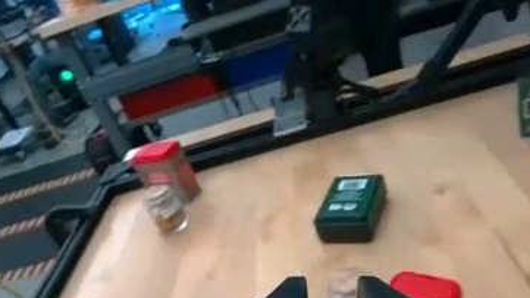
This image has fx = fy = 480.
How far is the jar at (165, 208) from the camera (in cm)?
61.0
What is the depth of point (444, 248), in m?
0.44
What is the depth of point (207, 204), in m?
0.65
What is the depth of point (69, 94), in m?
4.42
